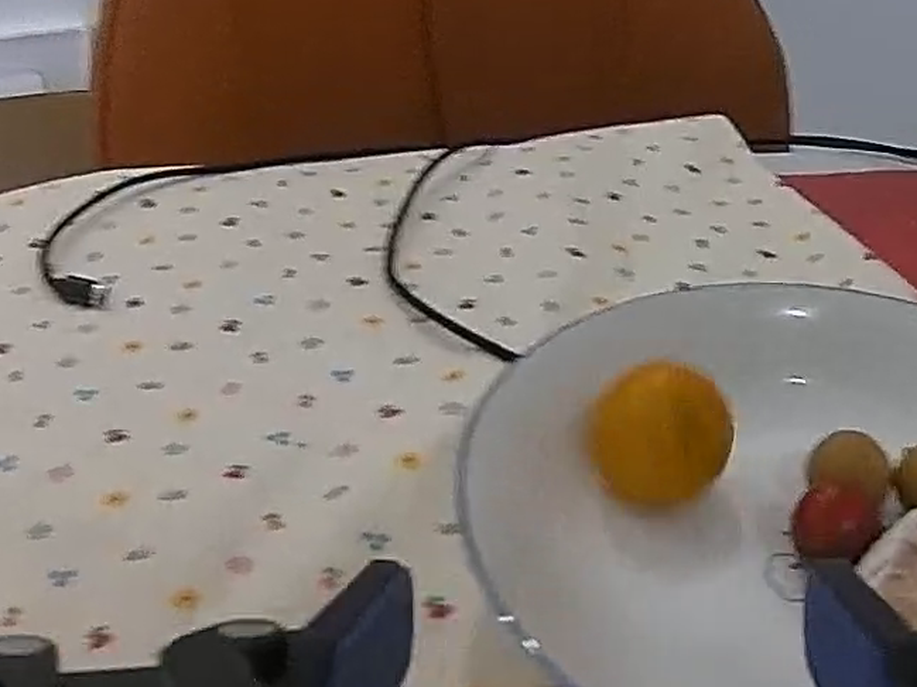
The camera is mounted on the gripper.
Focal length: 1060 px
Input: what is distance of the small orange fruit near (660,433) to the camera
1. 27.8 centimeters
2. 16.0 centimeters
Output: 1.
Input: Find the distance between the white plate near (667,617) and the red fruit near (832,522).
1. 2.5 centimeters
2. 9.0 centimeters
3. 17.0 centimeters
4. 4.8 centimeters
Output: 4.
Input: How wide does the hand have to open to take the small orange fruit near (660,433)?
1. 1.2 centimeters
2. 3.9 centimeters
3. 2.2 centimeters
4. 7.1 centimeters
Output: 2.
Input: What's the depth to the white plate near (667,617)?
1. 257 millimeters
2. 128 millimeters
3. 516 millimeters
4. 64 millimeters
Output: 1.
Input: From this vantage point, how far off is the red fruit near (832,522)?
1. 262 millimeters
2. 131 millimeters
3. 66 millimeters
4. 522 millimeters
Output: 1.
